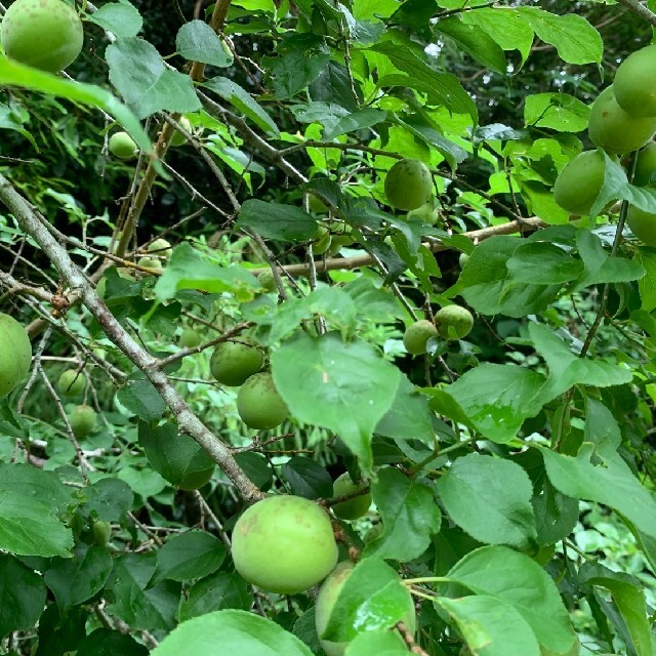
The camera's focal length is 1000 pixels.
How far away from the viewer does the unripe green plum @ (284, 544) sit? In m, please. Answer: 0.413
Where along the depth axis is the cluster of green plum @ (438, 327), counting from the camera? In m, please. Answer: 0.815
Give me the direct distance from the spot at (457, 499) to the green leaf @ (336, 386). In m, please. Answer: 0.078
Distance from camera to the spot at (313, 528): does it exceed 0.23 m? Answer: Yes.
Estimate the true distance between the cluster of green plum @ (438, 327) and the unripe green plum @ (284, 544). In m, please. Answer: 0.426
